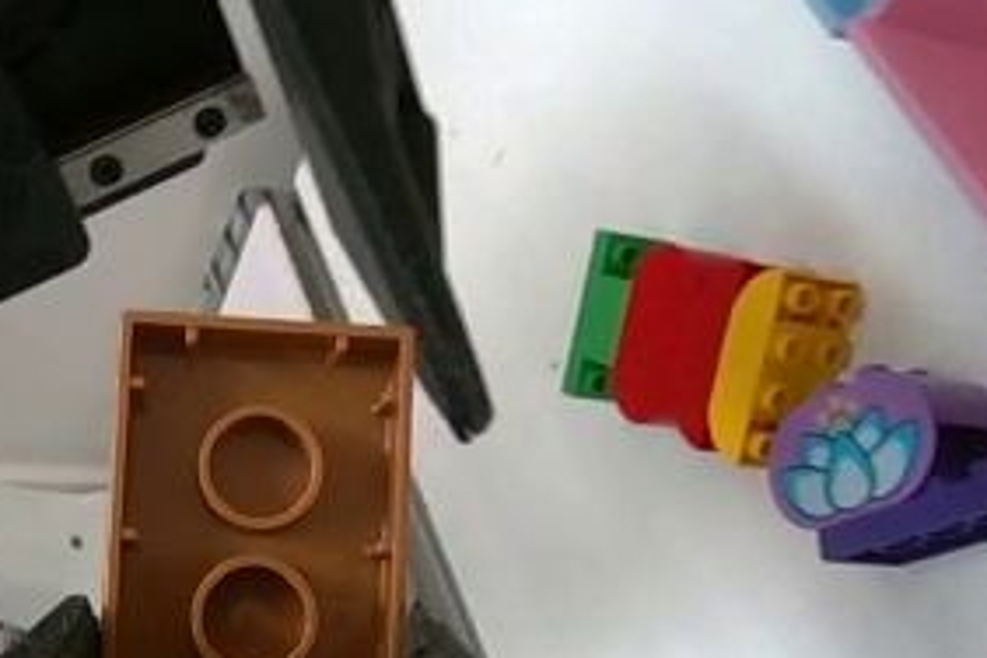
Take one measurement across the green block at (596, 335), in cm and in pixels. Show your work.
Physical span ≈ 6.2 cm
Endpoints: (577, 397), (628, 237)
Apparent span = √((628 - 577)² + (397 - 237)²) = 168 px
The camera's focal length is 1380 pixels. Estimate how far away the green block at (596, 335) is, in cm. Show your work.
Distance from the camera = focal length · physical span / apparent span = 1380 · 6.2 / 168 = 50.9 cm
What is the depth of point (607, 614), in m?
0.54
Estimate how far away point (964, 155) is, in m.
0.31
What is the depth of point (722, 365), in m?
0.44
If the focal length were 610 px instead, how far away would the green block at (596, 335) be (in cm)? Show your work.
Distance from the camera = focal length · physical span / apparent span = 610 · 6.2 / 168 = 22.5 cm
